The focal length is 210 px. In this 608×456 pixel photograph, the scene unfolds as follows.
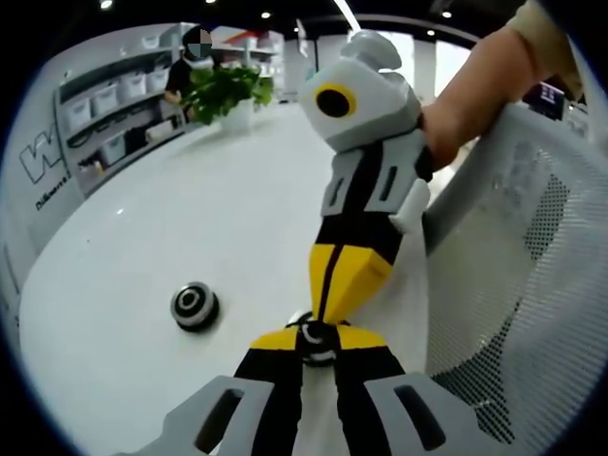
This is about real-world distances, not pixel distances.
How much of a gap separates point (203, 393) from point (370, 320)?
126 millimetres

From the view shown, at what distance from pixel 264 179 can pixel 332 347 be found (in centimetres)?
28.5

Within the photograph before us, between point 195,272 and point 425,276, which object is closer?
point 425,276

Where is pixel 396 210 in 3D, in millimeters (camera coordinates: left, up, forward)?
(-47, 9, 97)

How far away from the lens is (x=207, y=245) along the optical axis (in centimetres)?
22.0

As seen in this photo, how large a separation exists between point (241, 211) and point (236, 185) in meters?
0.088

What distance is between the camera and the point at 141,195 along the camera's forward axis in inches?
15.04

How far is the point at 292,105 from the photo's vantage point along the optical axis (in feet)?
4.477

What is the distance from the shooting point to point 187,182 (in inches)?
14.99

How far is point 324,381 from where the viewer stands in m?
0.107

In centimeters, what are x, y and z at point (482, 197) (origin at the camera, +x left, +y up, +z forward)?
(-19.6, 3.6, 16.2)

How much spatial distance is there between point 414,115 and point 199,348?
228 mm

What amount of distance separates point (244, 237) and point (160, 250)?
12.3cm

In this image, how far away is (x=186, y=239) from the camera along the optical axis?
0.763 feet

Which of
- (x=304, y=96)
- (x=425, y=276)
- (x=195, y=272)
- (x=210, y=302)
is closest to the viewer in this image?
(x=304, y=96)

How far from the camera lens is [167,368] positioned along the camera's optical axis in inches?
4.32

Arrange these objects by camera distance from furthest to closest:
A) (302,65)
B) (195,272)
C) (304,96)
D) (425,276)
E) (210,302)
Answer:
1. (302,65)
2. (195,272)
3. (425,276)
4. (210,302)
5. (304,96)

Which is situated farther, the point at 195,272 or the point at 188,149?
the point at 188,149

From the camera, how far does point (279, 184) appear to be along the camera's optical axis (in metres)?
0.318

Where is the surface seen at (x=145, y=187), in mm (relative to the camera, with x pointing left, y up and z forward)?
(417, 109, 416)

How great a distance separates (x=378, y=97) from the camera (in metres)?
0.097

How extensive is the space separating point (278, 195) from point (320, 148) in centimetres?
21.4
